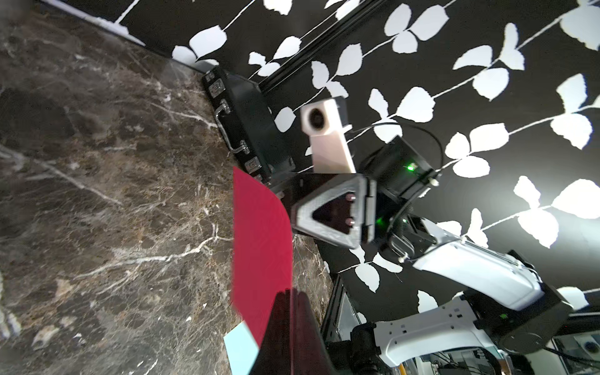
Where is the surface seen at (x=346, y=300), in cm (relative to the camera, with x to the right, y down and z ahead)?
(18.5, 39.9, 75.4)

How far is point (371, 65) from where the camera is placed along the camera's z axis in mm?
678

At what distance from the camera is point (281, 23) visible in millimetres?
573

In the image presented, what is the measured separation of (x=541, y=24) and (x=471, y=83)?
6.94 inches

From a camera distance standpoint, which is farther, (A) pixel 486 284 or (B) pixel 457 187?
(B) pixel 457 187

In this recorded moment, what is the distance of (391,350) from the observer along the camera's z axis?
399mm

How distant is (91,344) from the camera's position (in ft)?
0.66

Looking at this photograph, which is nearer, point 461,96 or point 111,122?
point 111,122

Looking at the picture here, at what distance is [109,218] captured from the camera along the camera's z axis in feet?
0.83

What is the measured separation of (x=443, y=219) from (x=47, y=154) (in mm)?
869

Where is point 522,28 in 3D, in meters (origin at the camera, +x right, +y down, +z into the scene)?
(0.588, -0.371, 0.540)

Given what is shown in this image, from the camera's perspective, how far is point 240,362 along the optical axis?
0.32 meters

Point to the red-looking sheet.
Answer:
(259, 243)

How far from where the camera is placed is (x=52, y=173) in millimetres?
224

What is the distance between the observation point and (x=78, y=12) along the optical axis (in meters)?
0.33

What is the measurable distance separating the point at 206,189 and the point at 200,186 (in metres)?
0.01

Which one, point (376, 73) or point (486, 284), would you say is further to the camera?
point (376, 73)

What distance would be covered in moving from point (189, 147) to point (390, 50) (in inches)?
25.42
